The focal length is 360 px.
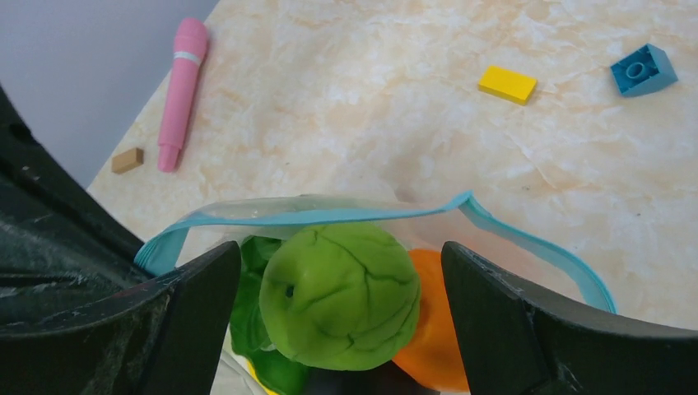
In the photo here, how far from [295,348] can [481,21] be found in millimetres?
403

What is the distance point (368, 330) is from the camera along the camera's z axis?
139 millimetres

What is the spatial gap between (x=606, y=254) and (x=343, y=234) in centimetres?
26.0

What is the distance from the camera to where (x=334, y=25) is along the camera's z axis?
0.474 meters

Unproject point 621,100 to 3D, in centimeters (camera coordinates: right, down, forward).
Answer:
(24.9, -9.1, 32.2)

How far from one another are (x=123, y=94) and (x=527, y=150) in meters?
0.619

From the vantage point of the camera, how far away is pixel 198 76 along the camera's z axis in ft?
1.783

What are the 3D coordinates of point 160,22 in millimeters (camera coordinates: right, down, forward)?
(-312, -292, 580)

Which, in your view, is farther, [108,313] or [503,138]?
[503,138]

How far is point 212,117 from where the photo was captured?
50.6 centimetres

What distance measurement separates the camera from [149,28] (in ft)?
1.877

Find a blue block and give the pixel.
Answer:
[644, 69]

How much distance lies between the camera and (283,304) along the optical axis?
13.9 centimetres

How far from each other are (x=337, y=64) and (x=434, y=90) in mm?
134

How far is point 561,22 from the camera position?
363 millimetres

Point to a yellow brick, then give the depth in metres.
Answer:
[507,85], 0.352 metres

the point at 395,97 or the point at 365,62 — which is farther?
the point at 365,62

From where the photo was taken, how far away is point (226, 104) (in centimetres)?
50.4
